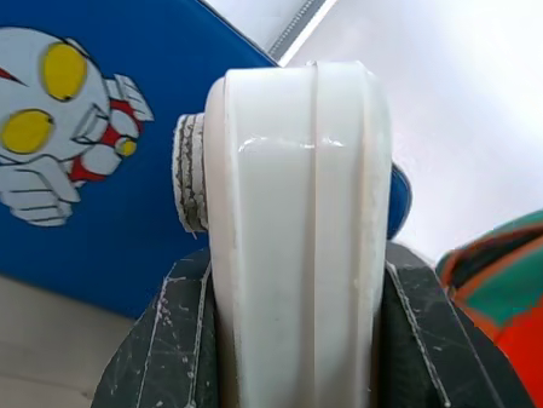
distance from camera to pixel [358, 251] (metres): 0.070
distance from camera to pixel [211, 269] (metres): 0.078
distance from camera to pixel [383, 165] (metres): 0.072
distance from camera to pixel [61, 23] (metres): 0.214
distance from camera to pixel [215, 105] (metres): 0.075
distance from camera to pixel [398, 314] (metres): 0.069
